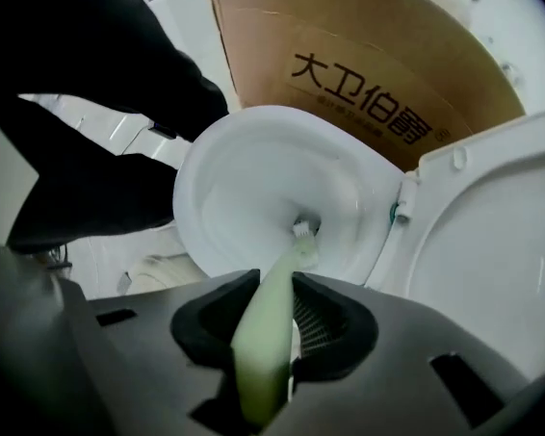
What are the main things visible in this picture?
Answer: A white toilet, a cardboard box with Chinese writing, a black and grey gripper, and a pale green object held in its jaws.
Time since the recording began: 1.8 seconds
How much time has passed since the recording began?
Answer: 1.8 seconds
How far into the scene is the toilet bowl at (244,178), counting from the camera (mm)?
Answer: 343 mm.
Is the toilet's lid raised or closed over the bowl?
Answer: The lid is raised, leaving the bowl open.
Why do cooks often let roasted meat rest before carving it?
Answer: Resting helps the meat hold on to its juices when it is cut.
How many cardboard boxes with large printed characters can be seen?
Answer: Just one
